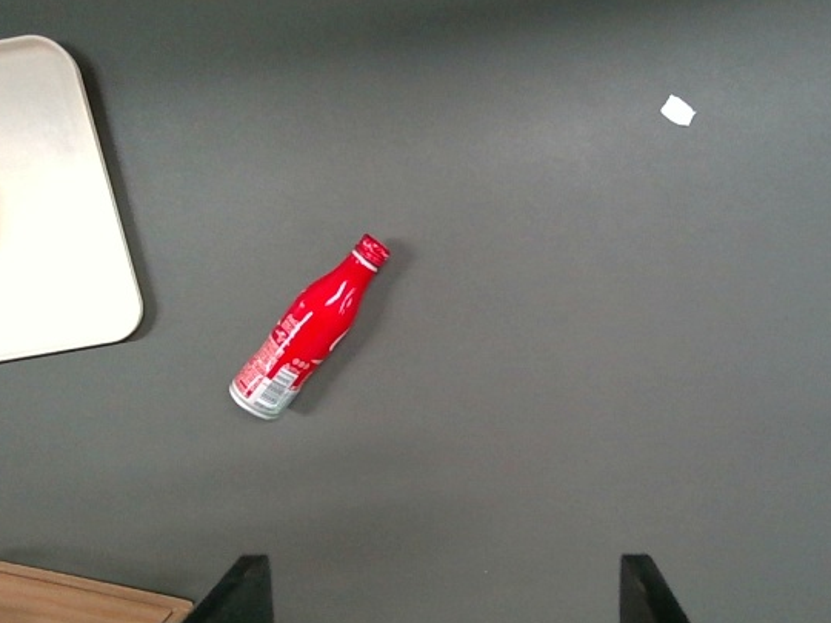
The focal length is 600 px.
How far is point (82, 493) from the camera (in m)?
0.582
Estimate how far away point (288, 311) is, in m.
0.515
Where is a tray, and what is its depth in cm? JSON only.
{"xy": [46, 208], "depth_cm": 53.8}
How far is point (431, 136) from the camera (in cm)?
53.7
